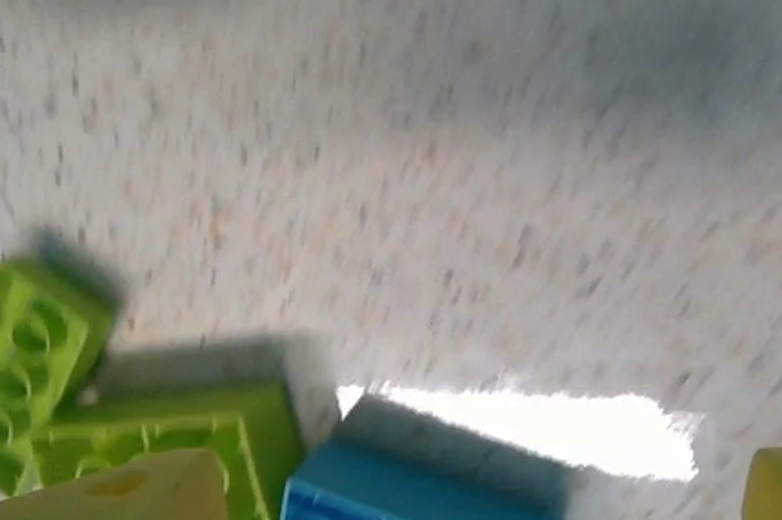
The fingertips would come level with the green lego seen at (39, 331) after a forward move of 88 mm.
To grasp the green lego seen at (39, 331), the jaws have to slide left.
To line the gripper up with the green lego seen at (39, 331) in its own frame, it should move 118 mm to the left and 39 mm down.
